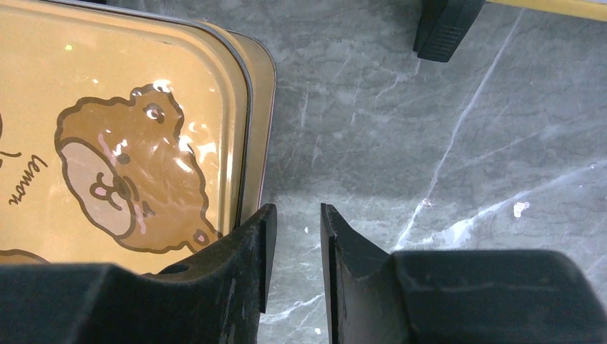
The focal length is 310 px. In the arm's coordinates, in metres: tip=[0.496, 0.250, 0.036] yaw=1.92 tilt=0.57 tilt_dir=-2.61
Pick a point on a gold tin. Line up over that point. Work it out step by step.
Gold tin: at (137, 89)
Where the gripper would land: (303, 192)
Offset right in the picture: about -0.042 m
Offset up in the picture: about 0.058 m
Picture right, in the arm's axes = (cos(yaw), sin(yaw)) = (cos(1.92), sin(1.92)) = (-0.342, 0.940)
Picture up, in the arm's axes = (-sin(yaw), cos(yaw)) = (-0.940, -0.342)
Move = offset right * picture right + offset up * picture up = -0.042 * (-0.342, 0.940) + 0.058 * (-0.940, -0.342) = (-0.040, -0.059) m
Target = tip + move = (0.496, 0.250) + (-0.040, -0.059) = (0.456, 0.191) m
Length of the move = sqrt((-0.040)^2 + (-0.059)^2) = 0.071 m
Already lined up (within 0.02 m)? 0.071 >= 0.02, so no
